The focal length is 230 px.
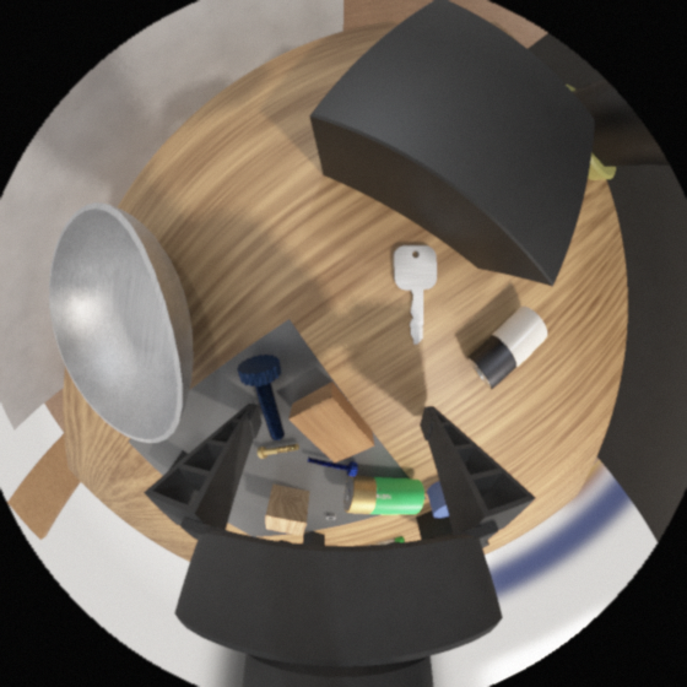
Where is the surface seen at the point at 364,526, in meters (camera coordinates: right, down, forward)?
(0.026, 0.225, 0.221)

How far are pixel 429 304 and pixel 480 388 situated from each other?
7.6 centimetres

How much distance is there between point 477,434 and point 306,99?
26.3cm

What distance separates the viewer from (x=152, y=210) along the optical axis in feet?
0.304

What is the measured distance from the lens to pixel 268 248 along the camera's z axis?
108 mm

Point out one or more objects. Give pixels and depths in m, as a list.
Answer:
- battery (383, 496): 0.149 m
- bolt (264, 374): 0.110 m
- block (331, 423): 0.130 m
- cube (287, 509): 0.159 m
- key (415, 280): 0.112 m

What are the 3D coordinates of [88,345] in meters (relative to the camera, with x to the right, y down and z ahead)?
(-0.194, 0.001, 0.099)

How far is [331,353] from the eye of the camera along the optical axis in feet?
0.429

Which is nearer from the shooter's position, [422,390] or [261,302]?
[261,302]

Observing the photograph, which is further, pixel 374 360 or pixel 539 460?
pixel 539 460

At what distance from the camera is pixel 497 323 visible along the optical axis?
0.125 metres

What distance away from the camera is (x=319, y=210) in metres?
0.101

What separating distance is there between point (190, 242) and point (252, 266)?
0.043m

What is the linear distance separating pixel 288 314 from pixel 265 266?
0.094 feet

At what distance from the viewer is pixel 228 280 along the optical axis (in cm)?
11.3

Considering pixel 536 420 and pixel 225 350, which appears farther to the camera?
pixel 536 420

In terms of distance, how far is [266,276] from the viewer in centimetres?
11.3

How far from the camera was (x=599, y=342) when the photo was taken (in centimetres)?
13.2
